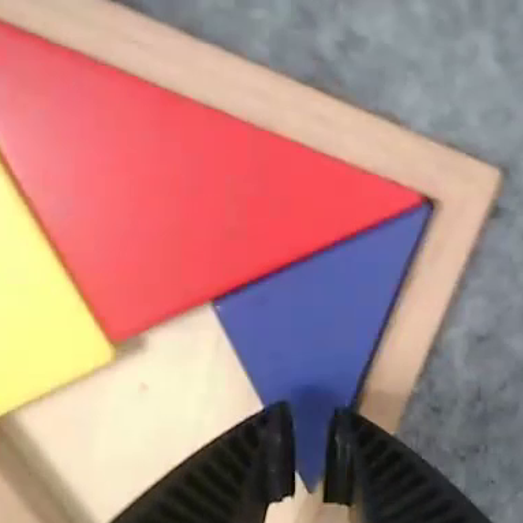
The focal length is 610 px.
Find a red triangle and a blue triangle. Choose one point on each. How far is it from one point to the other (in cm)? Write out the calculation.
Red triangle: at (168, 204), depth: about 11.9 cm
Blue triangle: at (302, 327), depth: about 13.1 cm
Difference in the image plane: about 3.4 cm
Depth difference = 13.1 - 11.9 = 1.2 cm
Total distance = sqrt(difference in the image plane^2 + depth difference^2) = sqrt(3.4^2 + 1.2^2) = 3.6 cm
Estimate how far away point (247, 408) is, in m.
0.139
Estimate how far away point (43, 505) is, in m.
0.134
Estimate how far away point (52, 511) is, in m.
0.135
